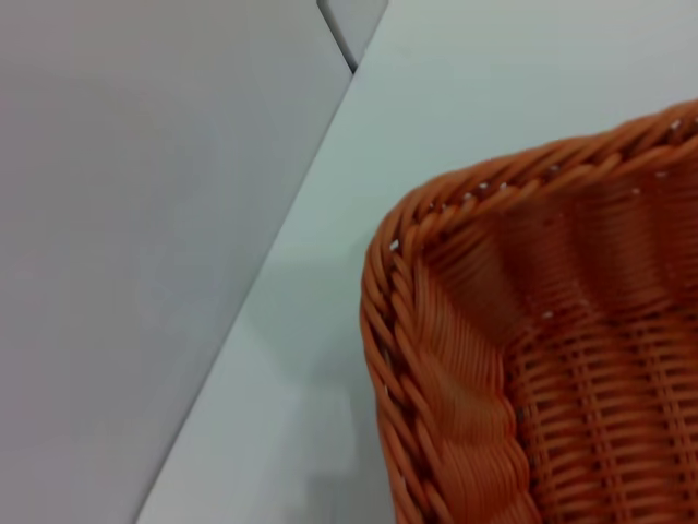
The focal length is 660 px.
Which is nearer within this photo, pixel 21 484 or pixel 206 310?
pixel 21 484

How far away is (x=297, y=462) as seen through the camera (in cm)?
27.8

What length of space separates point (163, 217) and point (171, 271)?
0.025 metres

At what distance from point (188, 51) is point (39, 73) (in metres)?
0.055

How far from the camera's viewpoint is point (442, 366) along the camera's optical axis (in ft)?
0.730

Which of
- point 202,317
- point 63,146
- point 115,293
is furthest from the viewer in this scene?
point 202,317

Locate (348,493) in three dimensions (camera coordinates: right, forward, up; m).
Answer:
(0.003, 0.268, -0.092)

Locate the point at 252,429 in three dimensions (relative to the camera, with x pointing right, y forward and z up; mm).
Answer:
(-38, 287, -71)

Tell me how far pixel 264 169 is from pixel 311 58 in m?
0.050

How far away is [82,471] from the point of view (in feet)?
0.800

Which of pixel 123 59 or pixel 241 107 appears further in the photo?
pixel 241 107

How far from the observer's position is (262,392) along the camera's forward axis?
0.291 metres

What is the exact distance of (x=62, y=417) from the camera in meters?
0.223

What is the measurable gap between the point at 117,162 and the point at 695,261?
194 millimetres

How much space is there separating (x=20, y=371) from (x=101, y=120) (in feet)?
0.256

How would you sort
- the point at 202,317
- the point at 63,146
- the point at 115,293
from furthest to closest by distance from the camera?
the point at 202,317 → the point at 115,293 → the point at 63,146

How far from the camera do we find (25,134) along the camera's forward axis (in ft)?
0.561

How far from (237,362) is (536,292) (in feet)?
0.440

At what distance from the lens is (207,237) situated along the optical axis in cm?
25.9

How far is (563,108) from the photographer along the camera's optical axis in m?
0.283

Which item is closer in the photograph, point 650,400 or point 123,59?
point 123,59

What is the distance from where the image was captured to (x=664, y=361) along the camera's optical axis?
0.787ft

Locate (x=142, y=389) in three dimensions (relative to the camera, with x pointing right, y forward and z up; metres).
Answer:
(-0.077, 0.258, -0.048)
